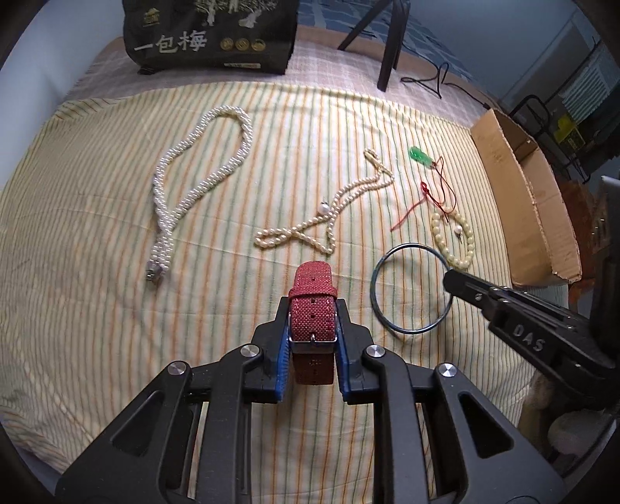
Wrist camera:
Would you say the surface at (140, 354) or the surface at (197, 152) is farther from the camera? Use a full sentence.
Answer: For the surface at (140, 354) versus the surface at (197, 152), the deeper object is the surface at (197, 152).
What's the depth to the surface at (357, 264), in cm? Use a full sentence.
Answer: The distance between the lens and the surface at (357, 264) is 17.7 cm.
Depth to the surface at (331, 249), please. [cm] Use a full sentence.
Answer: The z-distance from the camera to the surface at (331, 249) is 17.6 cm.
